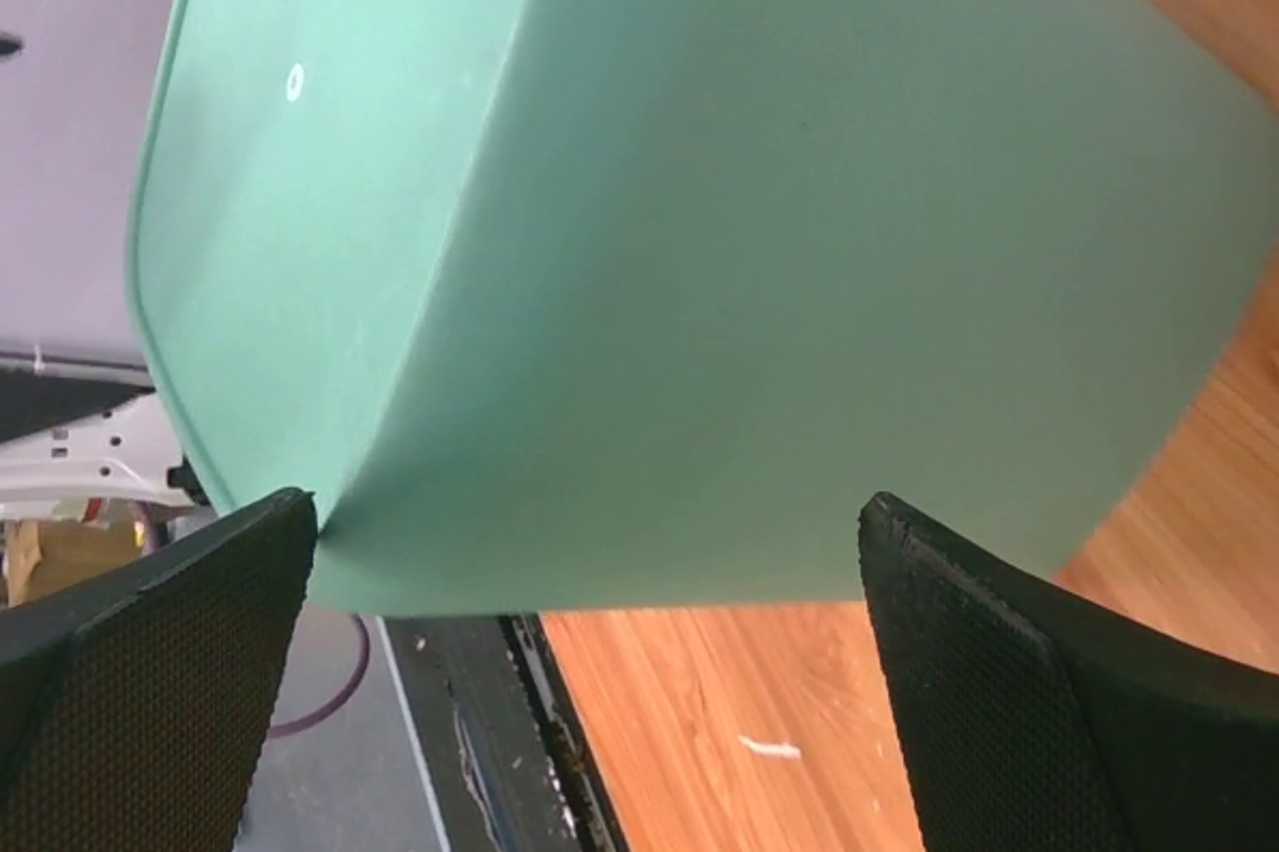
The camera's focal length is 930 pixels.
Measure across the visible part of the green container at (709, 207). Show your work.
Actual size ≈ 32.9 cm
Edges: (131, 246), (1271, 246)
Size in the image = 1271 − 131 = 1140 px
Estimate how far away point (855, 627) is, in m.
0.373
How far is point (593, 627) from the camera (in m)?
0.493
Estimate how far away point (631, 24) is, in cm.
12.9
